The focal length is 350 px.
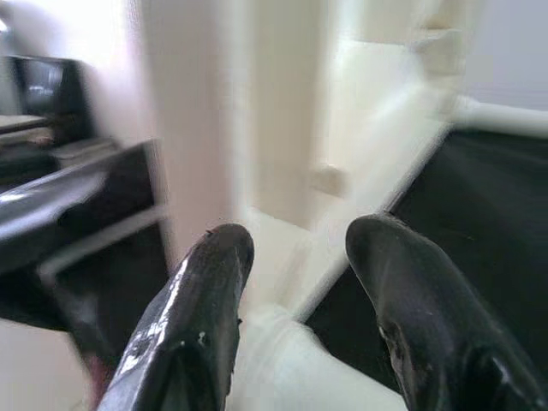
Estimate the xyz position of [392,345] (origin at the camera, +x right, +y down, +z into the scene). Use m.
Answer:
(0.025, 0.030, 0.071)

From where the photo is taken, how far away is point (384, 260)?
7.9cm

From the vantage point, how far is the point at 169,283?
7.0 cm

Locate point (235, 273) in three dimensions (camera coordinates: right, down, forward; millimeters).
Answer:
(-8, 16, 75)

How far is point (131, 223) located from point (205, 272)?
275 millimetres

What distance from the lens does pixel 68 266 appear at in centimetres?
26.3

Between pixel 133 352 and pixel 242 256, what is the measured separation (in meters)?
0.031

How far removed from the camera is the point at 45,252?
255 millimetres

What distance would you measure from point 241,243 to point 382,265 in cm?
3.4

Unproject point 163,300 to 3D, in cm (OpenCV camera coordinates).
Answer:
(-2.0, 1.9, 6.5)

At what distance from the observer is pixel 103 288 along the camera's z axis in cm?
25.5

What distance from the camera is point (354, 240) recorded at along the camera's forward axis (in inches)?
3.68

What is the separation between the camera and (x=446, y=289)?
0.204 ft

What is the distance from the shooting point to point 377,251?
0.083 metres

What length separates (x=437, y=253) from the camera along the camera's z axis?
0.238ft
